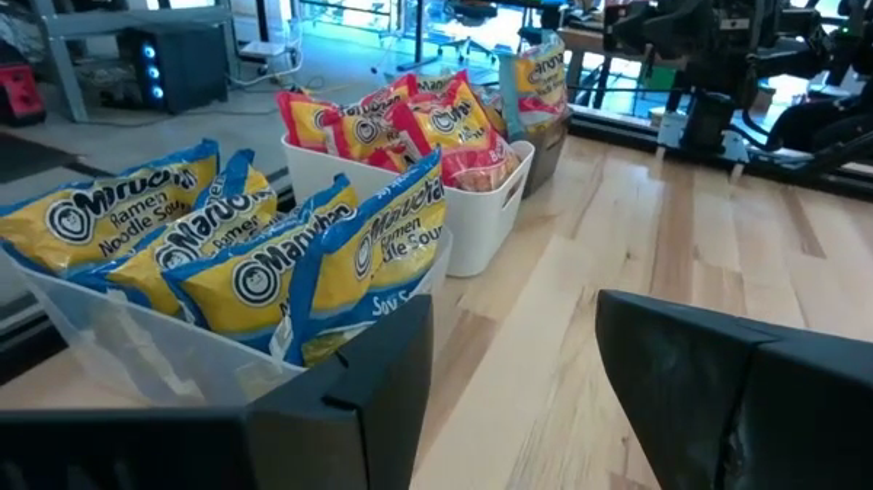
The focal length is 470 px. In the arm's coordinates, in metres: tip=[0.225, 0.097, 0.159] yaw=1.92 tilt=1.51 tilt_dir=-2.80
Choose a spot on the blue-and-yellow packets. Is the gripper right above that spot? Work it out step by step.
Blue-and-yellow packets: at (218, 236)
Going straight down, the gripper lands: below the picture
Gap right in the picture ≈ -0.140 m
Gap up in the picture ≈ 0.136 m
Picture right, in the arm's axes = (cos(yaw), sin(yaw)) = (cos(1.92), sin(1.92)) = (-0.342, 0.940)
Picture up, in the arm's axes = (-sin(yaw), cos(yaw)) = (-0.940, -0.342)
Move = gap right × picture right + gap up × picture up = -0.140 × (-0.342, 0.940) + 0.136 × (-0.940, -0.342) = (-0.080, -0.178) m
New position = tip + move = (0.225, 0.097) + (-0.080, -0.178) = (0.145, -0.081) m
Distance to move = √((-0.080)² + (-0.178)²) = 0.195 m
Lined up (within 0.02 m)? 0.195 ≥ 0.02, so no
